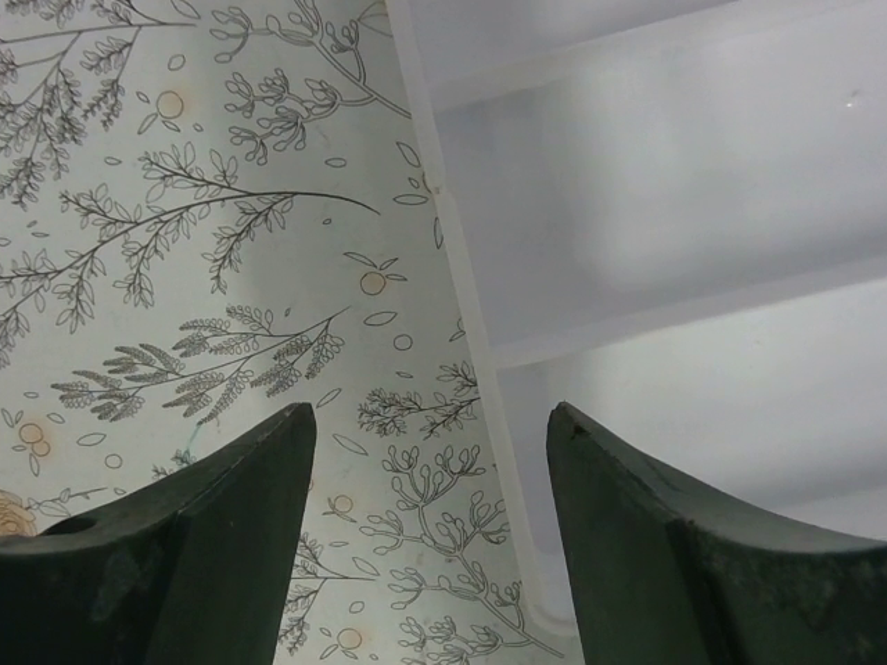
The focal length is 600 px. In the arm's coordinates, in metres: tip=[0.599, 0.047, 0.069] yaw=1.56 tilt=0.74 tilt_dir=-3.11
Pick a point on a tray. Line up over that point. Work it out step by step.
Tray: at (469, 277)
Going straight down, the gripper lands at: (437, 369)
Error right in the picture ≈ 0.011 m
Error up in the picture ≈ 0.031 m
Picture right, in the arm's axes = (cos(yaw), sin(yaw)) = (cos(1.56), sin(1.56)) = (0.011, 1.000)
Picture up, in the arm's axes = (-sin(yaw), cos(yaw)) = (-1.000, 0.011)
Move = error right · picture right + error up · picture up = 0.011 · (0.011, 1.000) + 0.031 · (-1.000, 0.011) = (-0.031, 0.011) m
New position = tip + move = (0.599, 0.047) + (-0.031, 0.011) = (0.568, 0.058) m
Distance to move = √((-0.031)² + 0.011²) = 0.033 m
Lined up before moving (within 0.02 m)? 0.033 ≥ 0.02, so no
